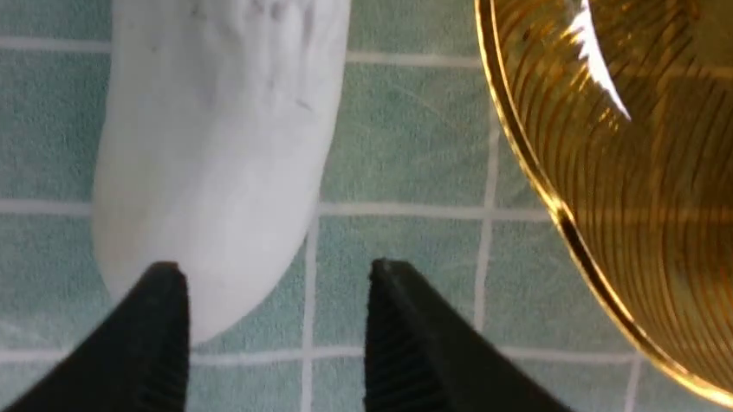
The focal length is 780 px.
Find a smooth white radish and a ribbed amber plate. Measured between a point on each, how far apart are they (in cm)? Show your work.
Smooth white radish: pixel (228, 63), depth ≈ 14.9 cm
Ribbed amber plate: pixel (532, 89), depth ≈ 20.0 cm
Difference in the image plane ≈ 7.5 cm
Depth difference = 20.0 - 14.9 = 5.1 cm
Total distance = √(difference in the image plane² + depth difference²) = √(7.5² + 5.1²) = 9.1 cm
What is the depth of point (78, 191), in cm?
20.1
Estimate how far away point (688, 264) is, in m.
0.216
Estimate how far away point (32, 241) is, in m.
0.201
